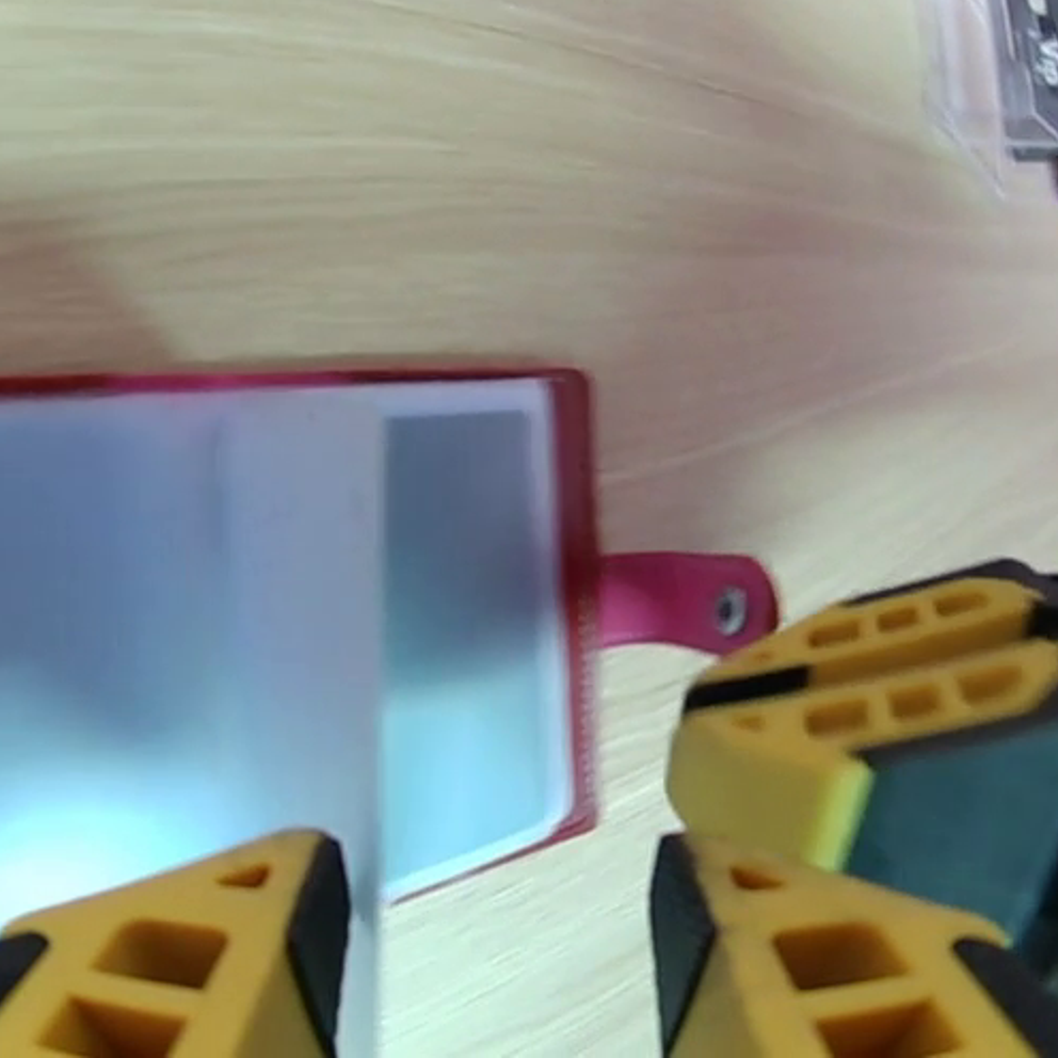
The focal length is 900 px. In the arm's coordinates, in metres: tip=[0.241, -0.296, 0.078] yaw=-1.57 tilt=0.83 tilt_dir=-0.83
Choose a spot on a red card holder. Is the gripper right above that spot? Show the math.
Red card holder: pixel (692, 600)
Going straight down, the gripper lands at: (256, 734)
Error right in the picture: about 0.084 m
Error up in the picture: about 0.018 m
Picture right, in the arm's axes = (cos(yaw), sin(yaw)) = (cos(-1.57), sin(-1.57)) = (0.001, -1.000)
Picture up, in the arm's axes = (-sin(yaw), cos(yaw)) = (1.000, 0.001)
Move = error right * picture right + error up * picture up = 0.084 * (0.001, -1.000) + 0.018 * (1.000, 0.001) = (0.018, -0.084) m
Goal = tip + move = (0.241, -0.296) + (0.018, -0.084) = (0.259, -0.380) m
Distance to move = sqrt(0.018^2 + (-0.084)^2) = 0.086 m
Lined up (within 0.02 m)? 0.086 >= 0.02, so no
